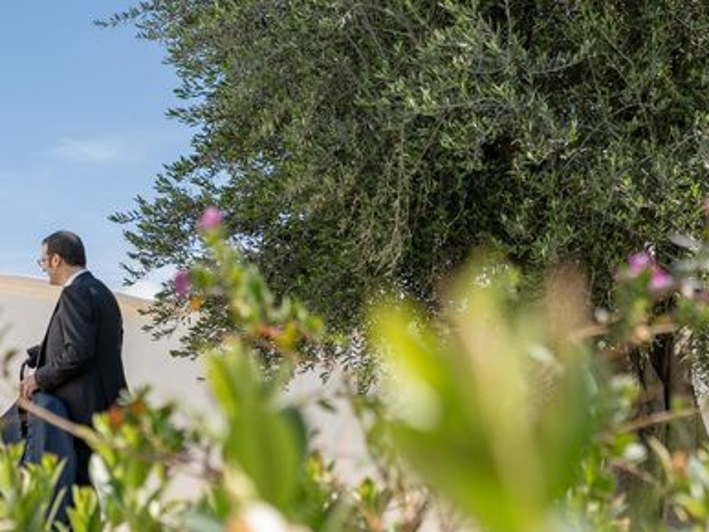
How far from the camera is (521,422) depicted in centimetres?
89

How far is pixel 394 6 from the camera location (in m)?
10.5

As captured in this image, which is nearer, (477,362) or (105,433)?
(477,362)

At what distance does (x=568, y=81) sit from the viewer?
1068cm

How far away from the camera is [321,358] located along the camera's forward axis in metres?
11.9

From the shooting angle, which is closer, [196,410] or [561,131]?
[196,410]

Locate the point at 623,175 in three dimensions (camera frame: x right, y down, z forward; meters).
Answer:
(2.26, -0.76, 9.38)

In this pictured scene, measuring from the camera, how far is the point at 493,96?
952 cm

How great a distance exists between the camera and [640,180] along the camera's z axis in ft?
31.6

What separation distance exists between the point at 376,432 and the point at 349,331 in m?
8.78

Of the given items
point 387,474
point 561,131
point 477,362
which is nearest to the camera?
point 477,362

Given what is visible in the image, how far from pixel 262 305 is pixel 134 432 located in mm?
601

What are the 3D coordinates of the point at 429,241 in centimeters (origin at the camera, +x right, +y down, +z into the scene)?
(73, -24, 1091)

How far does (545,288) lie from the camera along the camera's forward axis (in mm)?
9797

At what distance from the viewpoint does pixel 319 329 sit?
9.76ft

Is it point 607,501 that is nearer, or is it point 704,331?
point 607,501

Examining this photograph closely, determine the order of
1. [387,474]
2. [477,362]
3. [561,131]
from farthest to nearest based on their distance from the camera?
[561,131] → [387,474] → [477,362]

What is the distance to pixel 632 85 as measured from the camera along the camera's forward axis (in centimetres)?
991

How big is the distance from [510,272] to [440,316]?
8232 mm

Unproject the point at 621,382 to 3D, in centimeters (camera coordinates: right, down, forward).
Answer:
(58, 25, 241)

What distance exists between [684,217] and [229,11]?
486 centimetres

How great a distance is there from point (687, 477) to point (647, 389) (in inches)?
344

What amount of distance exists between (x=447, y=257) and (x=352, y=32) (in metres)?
2.40
